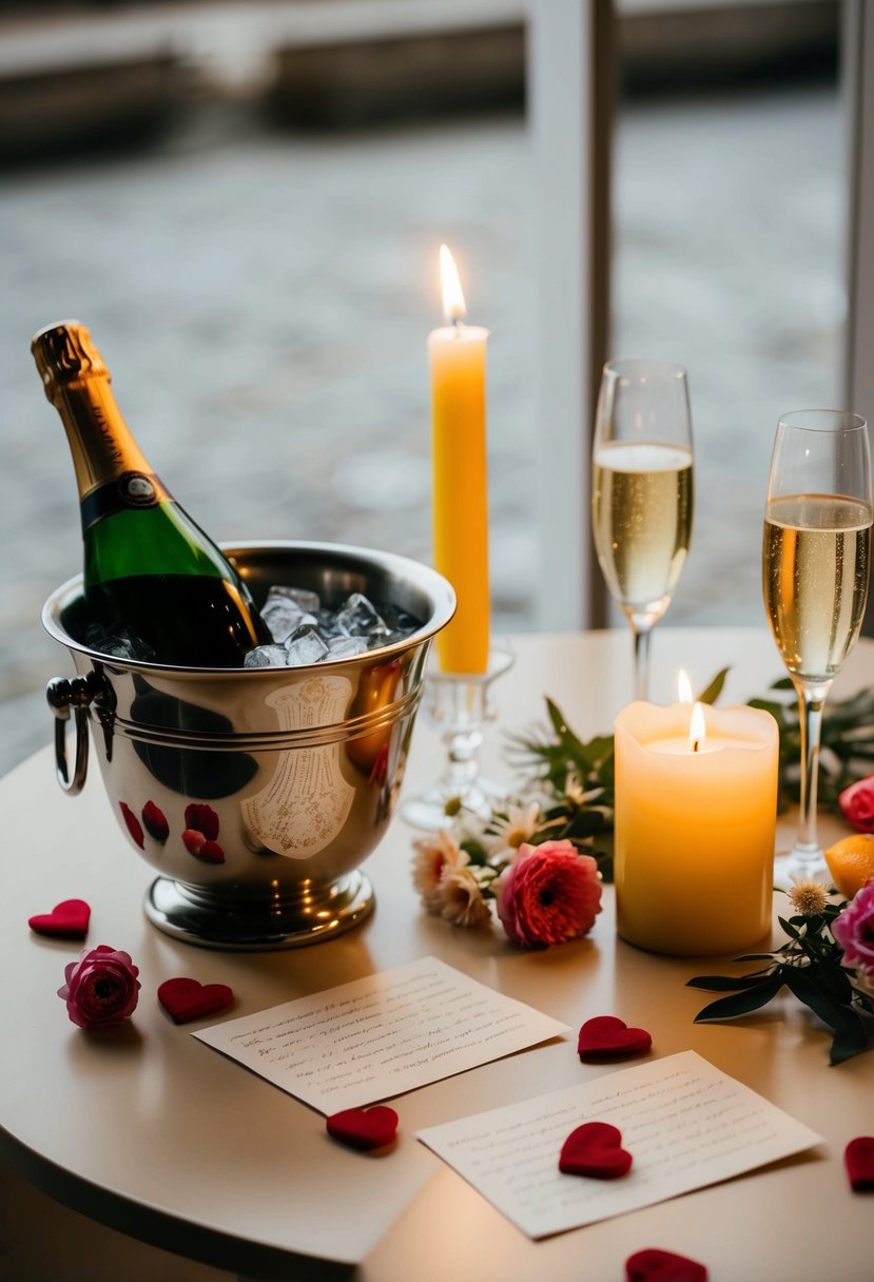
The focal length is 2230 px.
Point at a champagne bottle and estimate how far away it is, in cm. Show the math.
Position in the image: (138, 528)
Opposite edges: (43, 331), (208, 666)
Apparent size = sqrt((208 - 43)^2 + (666 - 331)^2) = 373 px
Physical size ≈ 19.4 cm
Depth = focal length * physical size / apparent size = 2230 * 19.4 / 373 = 116.0 cm
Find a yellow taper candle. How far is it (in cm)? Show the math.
Position in the image: (459, 476)
Opposite edges: (444, 245), (470, 672)
Apparent size = sqrt((470 - 444)^2 + (672 - 245)^2) = 428 px
Physical size ≈ 22.6 cm
Depth = focal length * physical size / apparent size = 2230 * 22.6 / 428 = 117.8 cm
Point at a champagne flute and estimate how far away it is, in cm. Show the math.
Position in the image: (816, 579)
Opposite edges: (801, 878), (824, 409)
Apparent size = sqrt((824 - 801)^2 + (878 - 409)^2) = 470 px
Physical size ≈ 22.3 cm
Depth = focal length * physical size / apparent size = 2230 * 22.3 / 470 = 105.8 cm
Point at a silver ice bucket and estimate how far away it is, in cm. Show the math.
Position in the image: (254, 754)
Opposite edges: (150, 915), (388, 554)
Apparent size = sqrt((388 - 150)^2 + (915 - 554)^2) = 432 px
Physical size ≈ 20.3 cm
Depth = focal length * physical size / apparent size = 2230 * 20.3 / 432 = 104.8 cm
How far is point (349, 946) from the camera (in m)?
1.073
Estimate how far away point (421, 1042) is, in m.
0.992
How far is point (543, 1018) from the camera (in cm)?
100.5
